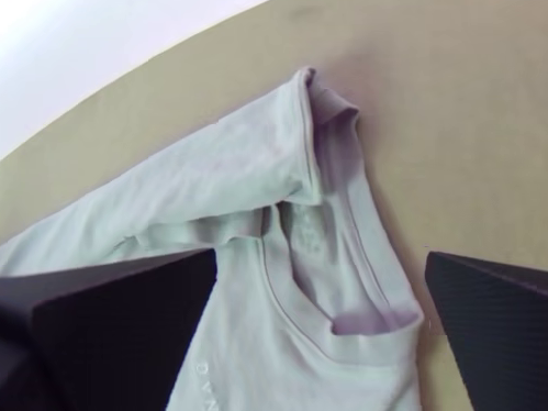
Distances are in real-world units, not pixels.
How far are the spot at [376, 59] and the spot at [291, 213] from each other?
I'd say 5.5 inches.

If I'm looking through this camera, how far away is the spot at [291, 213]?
Its depth is about 10.9 inches.

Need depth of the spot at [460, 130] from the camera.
Somewhere near 9.2 inches.

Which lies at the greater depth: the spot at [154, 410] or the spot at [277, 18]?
I think the spot at [277, 18].

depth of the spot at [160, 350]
It's about 3.2 inches away.

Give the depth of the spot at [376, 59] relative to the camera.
10.9 inches from the camera.

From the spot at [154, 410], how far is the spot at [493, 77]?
About 11.1 inches apart.

